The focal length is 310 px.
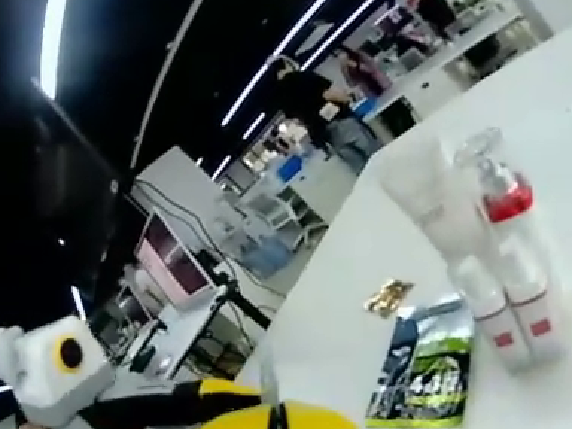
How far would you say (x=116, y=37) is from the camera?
214.6 cm

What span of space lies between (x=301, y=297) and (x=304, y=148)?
126.30 inches

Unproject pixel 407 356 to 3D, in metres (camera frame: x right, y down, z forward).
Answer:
(0.133, 0.148, 0.293)

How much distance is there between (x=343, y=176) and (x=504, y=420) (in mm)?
2827

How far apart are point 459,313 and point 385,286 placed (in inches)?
6.65

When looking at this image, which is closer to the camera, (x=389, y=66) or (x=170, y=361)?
(x=170, y=361)

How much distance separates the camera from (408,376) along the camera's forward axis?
0.268 meters

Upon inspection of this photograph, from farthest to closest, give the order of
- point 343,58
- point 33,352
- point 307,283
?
1. point 343,58
2. point 307,283
3. point 33,352

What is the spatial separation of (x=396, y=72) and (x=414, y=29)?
0.765 meters

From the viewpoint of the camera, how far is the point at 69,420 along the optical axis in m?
0.136

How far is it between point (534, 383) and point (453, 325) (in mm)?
122

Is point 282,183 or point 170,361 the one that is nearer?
point 170,361

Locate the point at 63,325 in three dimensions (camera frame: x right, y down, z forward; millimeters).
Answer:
(-157, 71, 168)

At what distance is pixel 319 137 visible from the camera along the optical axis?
251.3cm

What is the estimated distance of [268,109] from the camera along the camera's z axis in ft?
16.696

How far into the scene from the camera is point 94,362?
0.591 ft

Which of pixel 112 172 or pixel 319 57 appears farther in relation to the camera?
pixel 319 57

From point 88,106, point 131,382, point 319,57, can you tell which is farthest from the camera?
point 319,57

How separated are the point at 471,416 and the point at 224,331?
2.261 meters

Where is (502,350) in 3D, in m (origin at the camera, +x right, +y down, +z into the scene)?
(0.161, 0.092, 0.172)

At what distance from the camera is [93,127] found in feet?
9.872

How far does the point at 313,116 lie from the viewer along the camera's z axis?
2.367 metres

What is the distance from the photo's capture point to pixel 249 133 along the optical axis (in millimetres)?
5292
